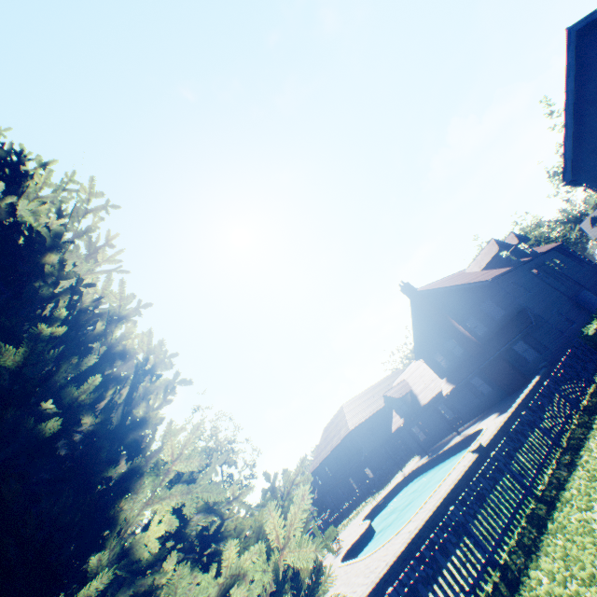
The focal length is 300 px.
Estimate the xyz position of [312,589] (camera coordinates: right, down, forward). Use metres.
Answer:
(0.07, 1.48, 1.52)

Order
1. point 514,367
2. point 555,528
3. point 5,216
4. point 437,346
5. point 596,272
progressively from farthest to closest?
point 596,272 > point 437,346 > point 514,367 > point 555,528 > point 5,216

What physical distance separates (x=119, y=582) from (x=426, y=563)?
662cm

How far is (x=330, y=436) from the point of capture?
4969 cm

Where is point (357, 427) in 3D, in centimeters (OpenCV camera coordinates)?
(837, 1825, 4216)

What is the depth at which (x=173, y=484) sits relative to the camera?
33625 mm

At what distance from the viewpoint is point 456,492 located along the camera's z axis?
10594mm

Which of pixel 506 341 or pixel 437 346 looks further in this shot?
pixel 437 346

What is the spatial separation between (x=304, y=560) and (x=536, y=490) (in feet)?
31.7

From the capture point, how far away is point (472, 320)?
3078 centimetres

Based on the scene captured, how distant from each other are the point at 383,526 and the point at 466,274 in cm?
2376

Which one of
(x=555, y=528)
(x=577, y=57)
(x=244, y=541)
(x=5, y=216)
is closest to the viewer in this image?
(x=244, y=541)

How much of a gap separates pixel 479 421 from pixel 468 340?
6.30 m

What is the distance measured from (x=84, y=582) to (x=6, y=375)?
1716 mm

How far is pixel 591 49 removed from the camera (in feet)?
46.0

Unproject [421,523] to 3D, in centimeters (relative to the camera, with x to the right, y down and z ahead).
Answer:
(394, 723, 958)

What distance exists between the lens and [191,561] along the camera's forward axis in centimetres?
249

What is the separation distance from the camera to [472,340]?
81.8 ft

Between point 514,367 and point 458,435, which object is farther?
point 458,435

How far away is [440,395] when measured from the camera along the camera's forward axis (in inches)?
1077

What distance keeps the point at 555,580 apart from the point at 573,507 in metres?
2.01

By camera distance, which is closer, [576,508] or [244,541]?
[244,541]

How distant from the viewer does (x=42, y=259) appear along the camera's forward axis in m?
3.88
